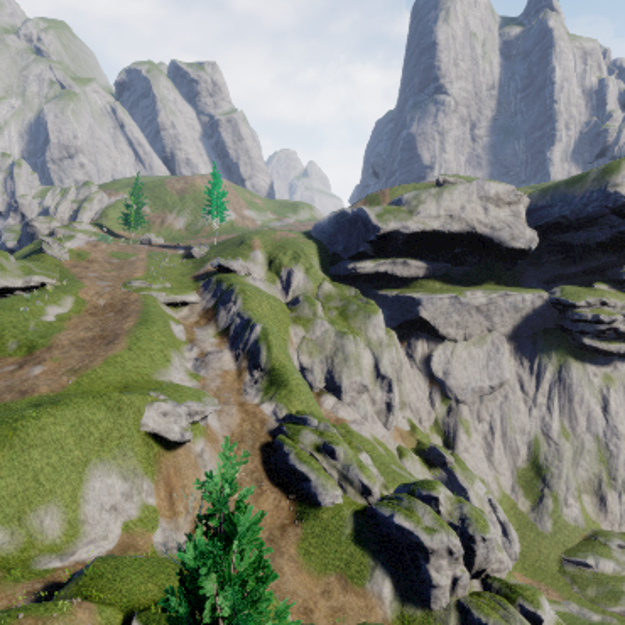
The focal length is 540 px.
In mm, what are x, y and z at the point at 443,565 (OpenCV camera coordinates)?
(7169, 14030, 29471)

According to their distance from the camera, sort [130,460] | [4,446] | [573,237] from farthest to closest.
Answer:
[573,237] → [130,460] → [4,446]

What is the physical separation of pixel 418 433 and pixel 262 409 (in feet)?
77.8

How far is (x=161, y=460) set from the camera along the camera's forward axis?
32.9 metres

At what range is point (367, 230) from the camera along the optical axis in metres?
66.7

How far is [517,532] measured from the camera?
187ft

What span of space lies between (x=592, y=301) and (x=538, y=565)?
1181 inches

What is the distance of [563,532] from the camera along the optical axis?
57227mm

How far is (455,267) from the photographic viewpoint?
233 ft

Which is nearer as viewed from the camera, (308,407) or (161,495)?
(161,495)

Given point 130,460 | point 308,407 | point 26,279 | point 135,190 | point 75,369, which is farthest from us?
point 135,190

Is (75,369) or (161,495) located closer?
(161,495)

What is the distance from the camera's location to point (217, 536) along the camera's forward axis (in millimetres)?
7380

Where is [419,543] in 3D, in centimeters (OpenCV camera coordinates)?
(596, 1304, 2998)

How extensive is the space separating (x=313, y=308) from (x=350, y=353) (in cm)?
700

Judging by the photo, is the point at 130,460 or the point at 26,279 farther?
the point at 26,279

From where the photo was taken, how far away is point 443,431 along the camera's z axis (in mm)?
62051

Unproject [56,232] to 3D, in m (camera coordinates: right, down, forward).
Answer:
(-34.01, -10.47, 70.23)

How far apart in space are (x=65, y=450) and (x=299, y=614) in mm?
15985

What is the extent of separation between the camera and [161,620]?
1936 cm

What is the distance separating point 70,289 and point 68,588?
119ft

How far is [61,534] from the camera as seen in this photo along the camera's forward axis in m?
27.5

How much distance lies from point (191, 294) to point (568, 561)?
47458 millimetres
